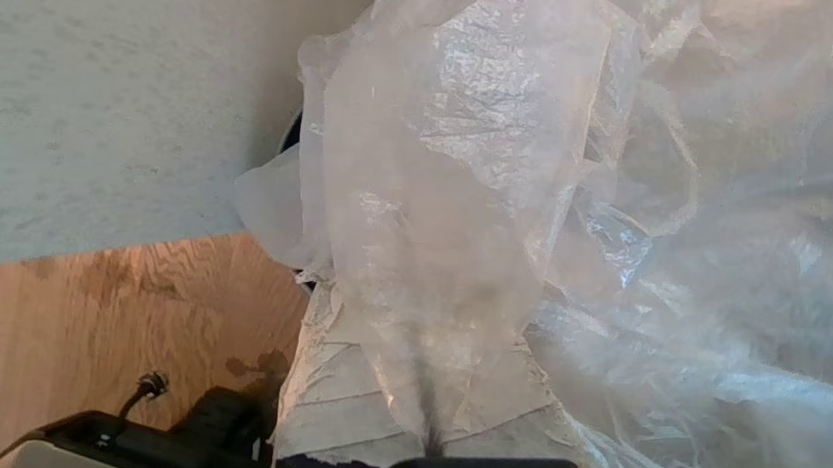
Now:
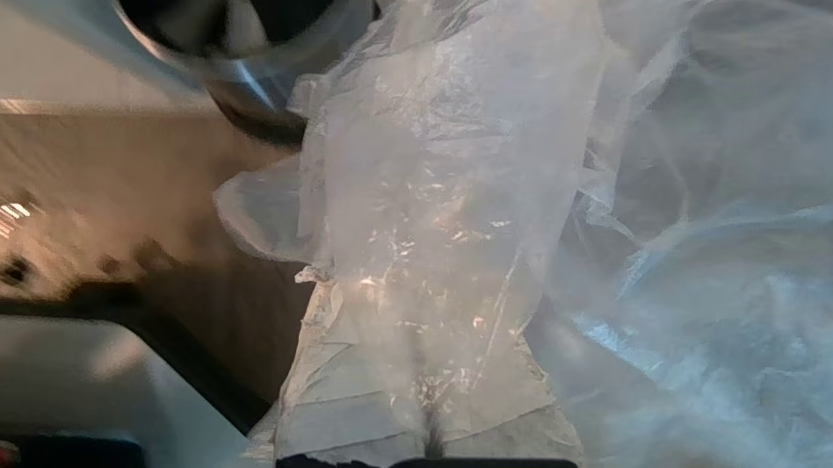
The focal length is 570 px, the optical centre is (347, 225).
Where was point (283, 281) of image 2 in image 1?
hidden
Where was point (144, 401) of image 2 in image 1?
out of view
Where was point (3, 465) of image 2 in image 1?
out of view
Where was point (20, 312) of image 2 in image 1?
out of view
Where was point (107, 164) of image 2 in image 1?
[248, 283]
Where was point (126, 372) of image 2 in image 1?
out of view
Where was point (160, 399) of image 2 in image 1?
out of view
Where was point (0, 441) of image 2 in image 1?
out of view
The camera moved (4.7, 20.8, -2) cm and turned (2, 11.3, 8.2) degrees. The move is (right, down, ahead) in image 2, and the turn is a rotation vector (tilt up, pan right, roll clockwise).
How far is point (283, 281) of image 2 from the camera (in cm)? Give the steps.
Same point in image 1: hidden, so can't triangulate
Depth ≈ 71.4 cm
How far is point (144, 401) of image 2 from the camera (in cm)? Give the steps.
Same point in image 1: out of view, so can't triangulate
Depth ≈ 49.9 cm
